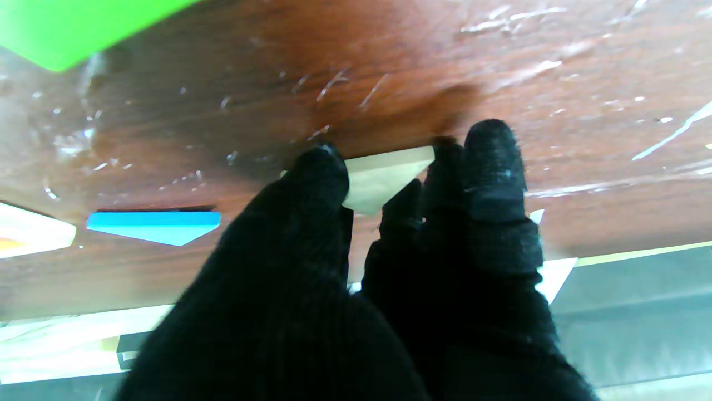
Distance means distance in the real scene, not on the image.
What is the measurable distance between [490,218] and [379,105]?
5.1 cm

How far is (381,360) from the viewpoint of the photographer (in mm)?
55

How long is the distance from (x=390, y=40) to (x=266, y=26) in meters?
0.033

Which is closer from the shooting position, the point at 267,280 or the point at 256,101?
the point at 267,280

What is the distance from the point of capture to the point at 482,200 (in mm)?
91

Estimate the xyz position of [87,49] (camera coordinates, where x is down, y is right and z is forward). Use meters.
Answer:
(-0.032, -0.059, 0.065)

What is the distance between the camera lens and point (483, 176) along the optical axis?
9.0 centimetres

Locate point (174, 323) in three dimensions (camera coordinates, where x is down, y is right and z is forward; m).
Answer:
(0.024, -0.035, 0.057)

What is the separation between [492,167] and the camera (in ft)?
0.293

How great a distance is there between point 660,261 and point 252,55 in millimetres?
556

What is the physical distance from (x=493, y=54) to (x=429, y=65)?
0.019 metres

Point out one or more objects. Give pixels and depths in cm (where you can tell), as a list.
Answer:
- small blue triangle [155,226]
- green square [66,28]: 6.1 cm

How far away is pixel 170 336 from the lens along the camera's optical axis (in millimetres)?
54

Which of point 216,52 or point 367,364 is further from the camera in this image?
point 216,52

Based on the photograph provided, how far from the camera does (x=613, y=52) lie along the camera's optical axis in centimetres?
9.3

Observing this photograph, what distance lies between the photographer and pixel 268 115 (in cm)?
10.3

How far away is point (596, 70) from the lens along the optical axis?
0.099 meters

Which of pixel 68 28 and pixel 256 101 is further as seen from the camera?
pixel 256 101
